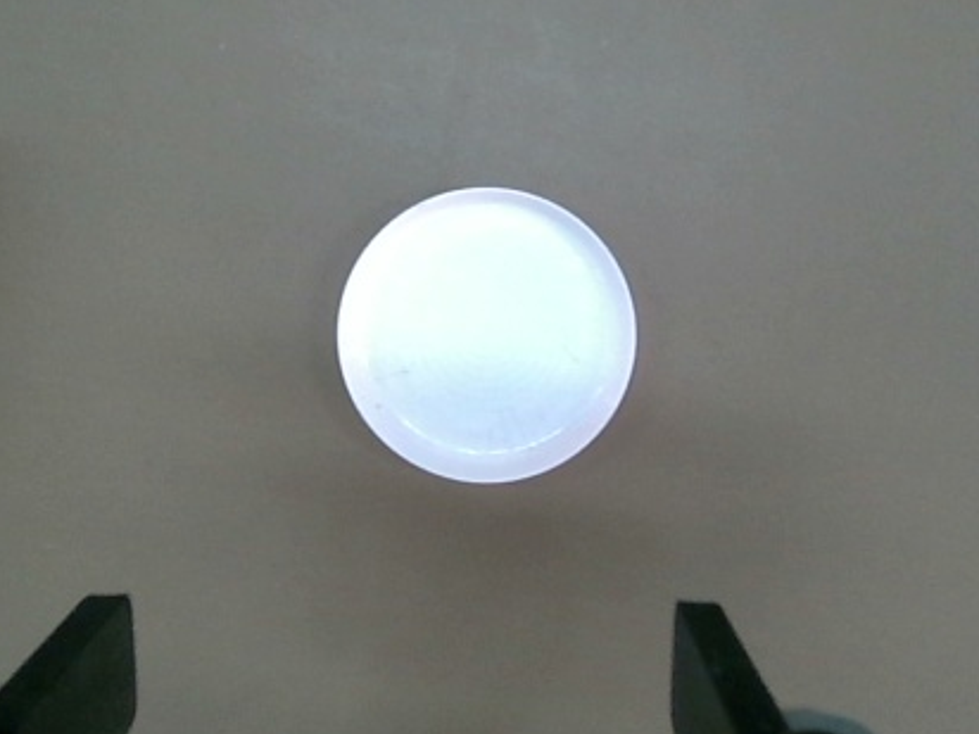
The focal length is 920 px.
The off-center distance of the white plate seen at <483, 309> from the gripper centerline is 2.2 cm right.
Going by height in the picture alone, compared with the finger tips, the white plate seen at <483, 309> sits higher.
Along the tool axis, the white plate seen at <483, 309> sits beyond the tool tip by 42.5 cm.
